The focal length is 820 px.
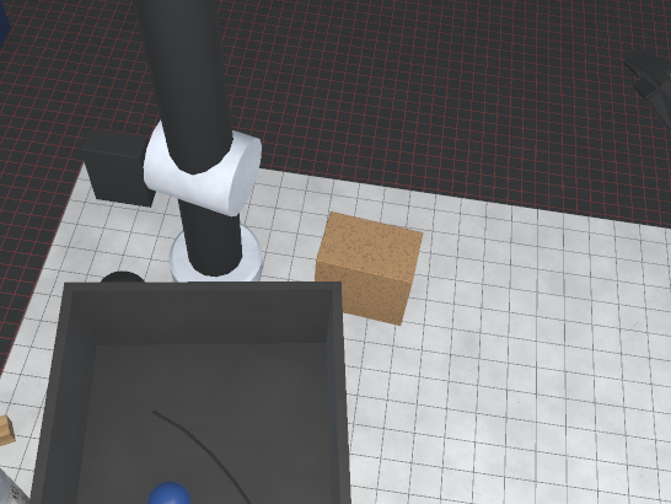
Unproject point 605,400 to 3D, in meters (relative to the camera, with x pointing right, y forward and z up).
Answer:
(0.288, 0.871, -0.158)

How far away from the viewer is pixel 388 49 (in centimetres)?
219.3

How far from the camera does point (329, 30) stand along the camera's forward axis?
7.282 feet

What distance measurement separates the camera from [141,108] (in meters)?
2.035

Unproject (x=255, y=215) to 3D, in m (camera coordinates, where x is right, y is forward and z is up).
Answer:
(-0.095, 0.972, 0.043)

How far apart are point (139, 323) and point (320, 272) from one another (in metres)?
0.189

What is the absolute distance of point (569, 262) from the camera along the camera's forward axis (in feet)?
3.155

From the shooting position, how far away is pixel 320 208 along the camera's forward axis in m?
0.982

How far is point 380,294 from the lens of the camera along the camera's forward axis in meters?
0.857

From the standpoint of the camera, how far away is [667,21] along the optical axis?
2.318 meters

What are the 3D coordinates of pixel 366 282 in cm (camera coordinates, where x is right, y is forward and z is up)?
(3.2, 84.2, -3.1)

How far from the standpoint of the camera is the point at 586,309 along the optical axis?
3.049 feet

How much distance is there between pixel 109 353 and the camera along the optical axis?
2.841 ft
